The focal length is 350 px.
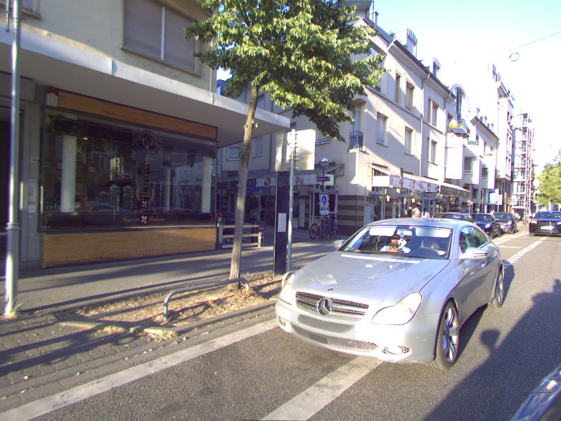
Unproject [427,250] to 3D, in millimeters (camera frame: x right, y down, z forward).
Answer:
(1880, 492, 4478)

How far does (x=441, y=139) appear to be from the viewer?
2712 cm

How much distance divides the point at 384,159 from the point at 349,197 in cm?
348

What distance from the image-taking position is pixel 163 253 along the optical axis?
9166 mm

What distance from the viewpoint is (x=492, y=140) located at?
42.0 meters

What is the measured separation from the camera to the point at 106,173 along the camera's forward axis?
17287mm

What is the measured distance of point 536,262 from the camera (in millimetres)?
10146

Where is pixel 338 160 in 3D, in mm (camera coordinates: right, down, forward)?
(3065, -2562, 18512)

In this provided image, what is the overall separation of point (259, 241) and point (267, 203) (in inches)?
470

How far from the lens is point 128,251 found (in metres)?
8.48

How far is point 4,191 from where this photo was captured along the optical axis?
8.72 m

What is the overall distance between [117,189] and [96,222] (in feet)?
33.0

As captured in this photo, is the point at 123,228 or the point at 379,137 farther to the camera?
the point at 379,137

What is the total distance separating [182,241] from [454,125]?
26.2 metres

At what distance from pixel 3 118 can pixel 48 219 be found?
10.7ft

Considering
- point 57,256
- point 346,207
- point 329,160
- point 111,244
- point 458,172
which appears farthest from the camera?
point 458,172

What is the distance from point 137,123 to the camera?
8530 millimetres

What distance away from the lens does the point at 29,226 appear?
7.00m

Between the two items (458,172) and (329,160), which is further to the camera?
(458,172)

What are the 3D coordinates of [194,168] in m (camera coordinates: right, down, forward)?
(-9.17, -4.26, 36.78)

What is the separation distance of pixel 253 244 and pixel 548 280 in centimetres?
791

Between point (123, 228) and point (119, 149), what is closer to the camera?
point (123, 228)

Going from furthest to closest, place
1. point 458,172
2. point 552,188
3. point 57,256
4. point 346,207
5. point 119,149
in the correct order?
point 552,188 → point 458,172 → point 346,207 → point 119,149 → point 57,256
